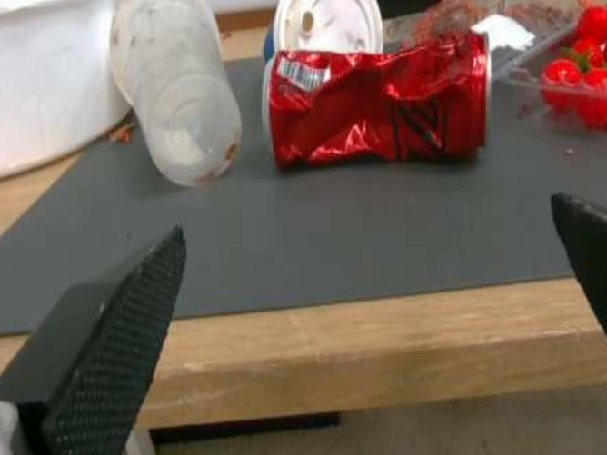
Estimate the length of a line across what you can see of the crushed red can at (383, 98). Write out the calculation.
Actual size ~ 12.8 cm
Endpoints: (264, 104), (489, 94)
Apparent size = sqrt((489 - 264)**2 + (104 - 94)**2) = 225 px
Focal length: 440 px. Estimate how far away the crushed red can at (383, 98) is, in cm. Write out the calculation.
Distance = focal length * actual size / apparent size = 440 * 12.8 / 225 = 25.0 cm
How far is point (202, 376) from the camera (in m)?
0.169
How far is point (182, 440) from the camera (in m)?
1.110
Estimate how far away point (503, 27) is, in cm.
42.3
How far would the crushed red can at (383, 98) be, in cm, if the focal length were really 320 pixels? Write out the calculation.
Distance = focal length * actual size / apparent size = 320 * 12.8 / 225 = 18.2 cm
